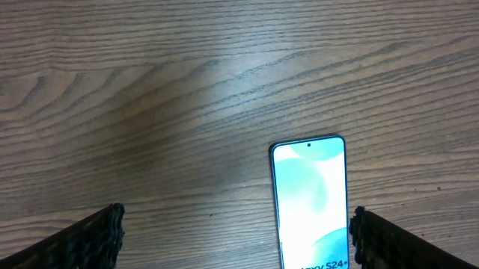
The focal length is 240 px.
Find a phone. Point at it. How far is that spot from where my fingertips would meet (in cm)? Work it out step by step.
Where the fingertips would meet: pixel (237, 221), depth ~ 9.5 cm
Phone: pixel (308, 160), depth ~ 23.8 cm
Ahead = object depth - fingertip depth = 23.8 - 9.5 = 14.3 cm
Right of the fingertips ~ 6.8 cm
Down from the fingertips ~ -0.9 cm
Total distance = sqrt(ahead**2 + right**2 + down**2) = sqrt(14.3**2 + 6.8**2 + (-0.9)**2) = 15.9 cm
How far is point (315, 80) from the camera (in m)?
0.234
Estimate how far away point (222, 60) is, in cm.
21.9
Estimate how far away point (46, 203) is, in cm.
22.1
